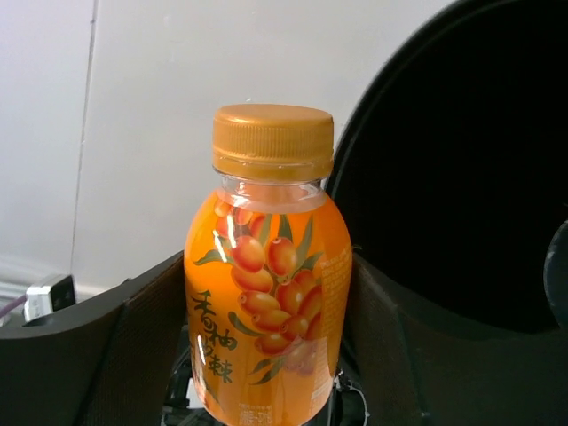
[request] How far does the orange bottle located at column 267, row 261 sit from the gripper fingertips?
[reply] 44 millimeters
